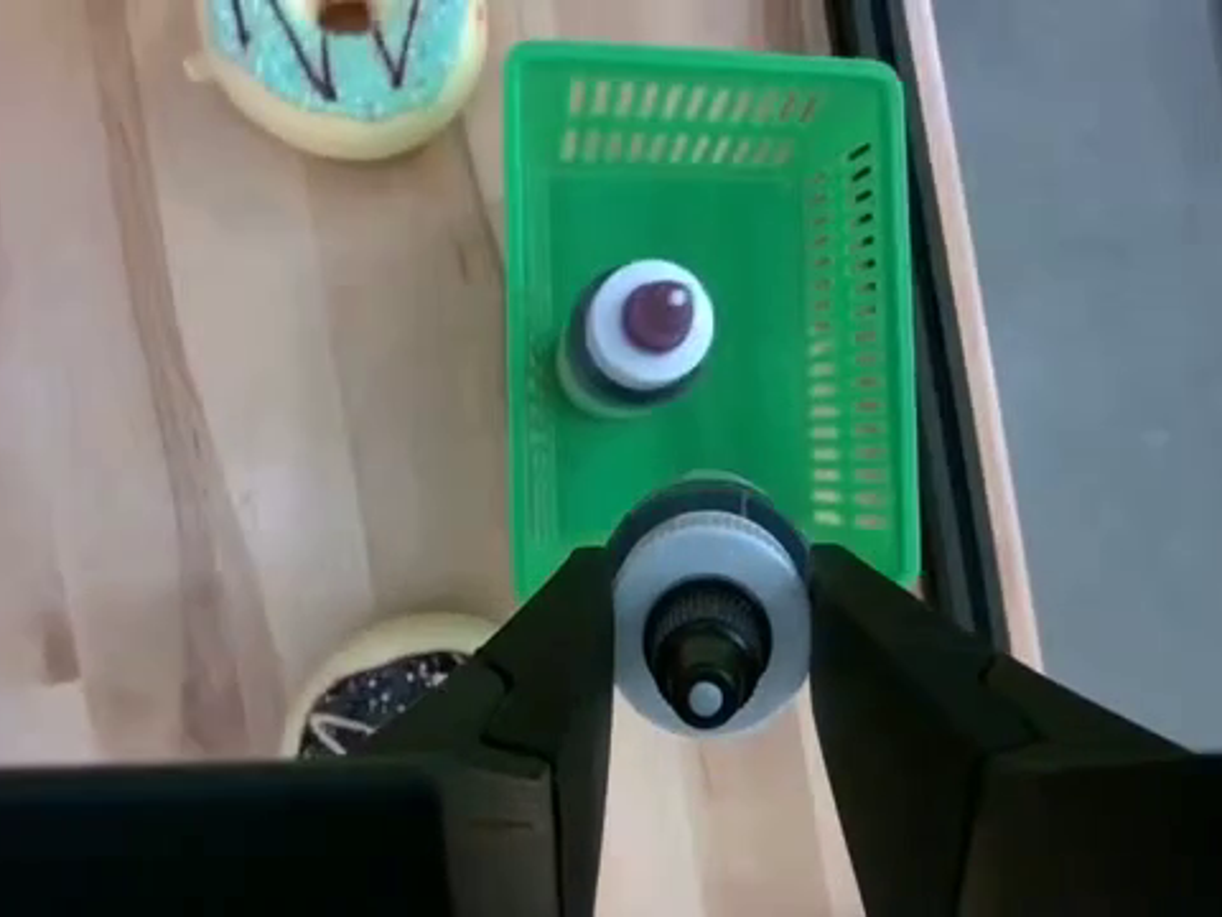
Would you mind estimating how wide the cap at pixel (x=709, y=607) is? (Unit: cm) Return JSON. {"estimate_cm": 1.5}
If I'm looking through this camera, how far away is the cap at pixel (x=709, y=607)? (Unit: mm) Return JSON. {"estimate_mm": 97}
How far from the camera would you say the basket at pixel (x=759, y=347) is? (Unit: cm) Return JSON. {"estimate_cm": 28.3}
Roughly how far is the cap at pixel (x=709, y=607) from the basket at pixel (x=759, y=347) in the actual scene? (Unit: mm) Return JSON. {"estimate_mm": 196}
